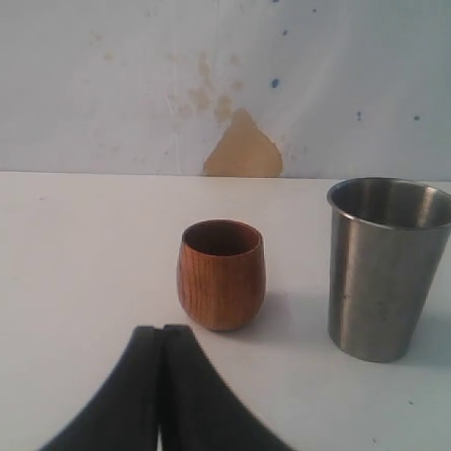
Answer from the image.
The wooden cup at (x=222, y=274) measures 7.3cm across.
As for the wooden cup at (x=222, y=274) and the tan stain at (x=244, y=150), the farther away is the tan stain.
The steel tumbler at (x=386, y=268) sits 34.5cm from the camera.
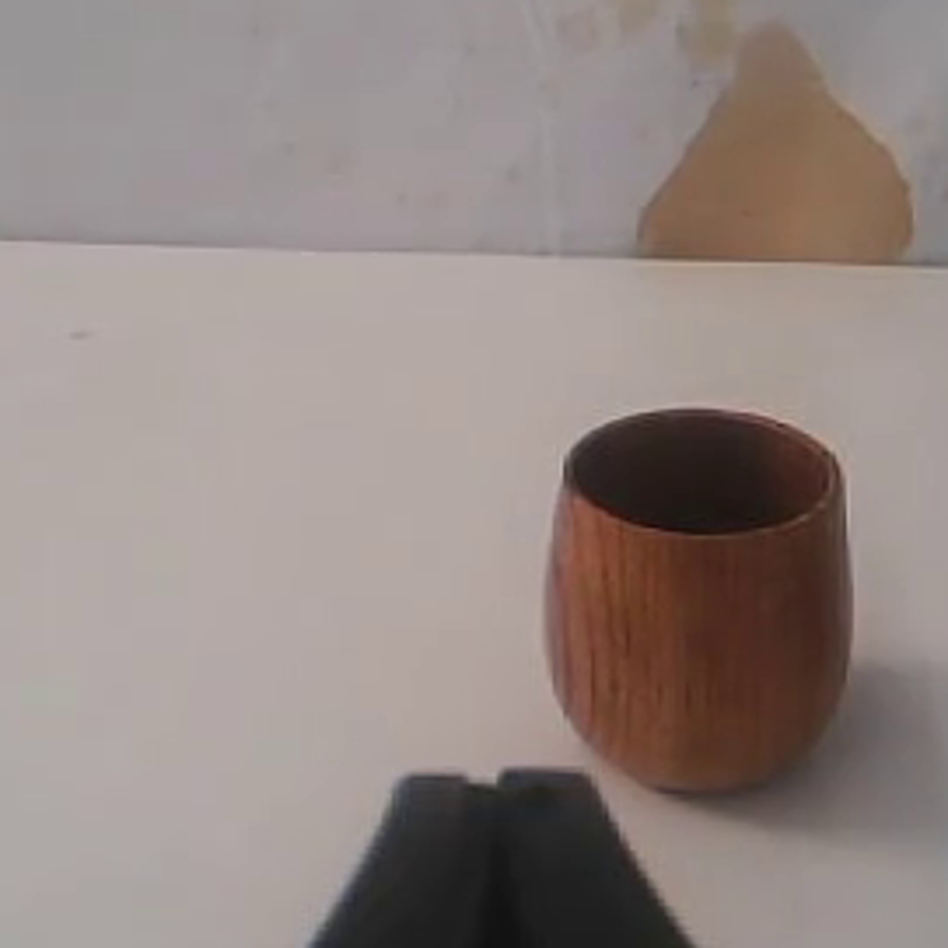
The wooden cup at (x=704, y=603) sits 39.5cm from the camera.
